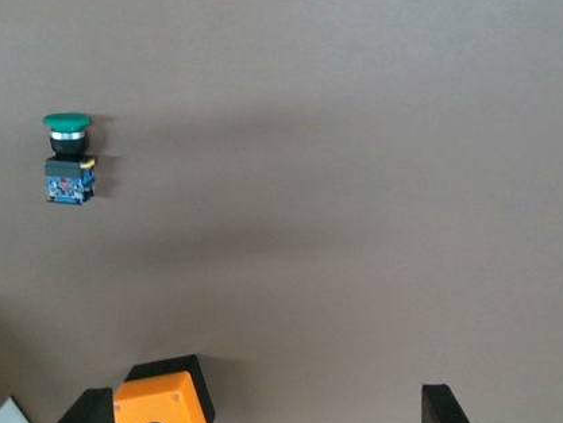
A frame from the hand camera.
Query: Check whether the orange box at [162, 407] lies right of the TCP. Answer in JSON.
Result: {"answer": false}
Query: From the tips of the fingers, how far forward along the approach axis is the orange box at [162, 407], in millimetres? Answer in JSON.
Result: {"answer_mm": 302}
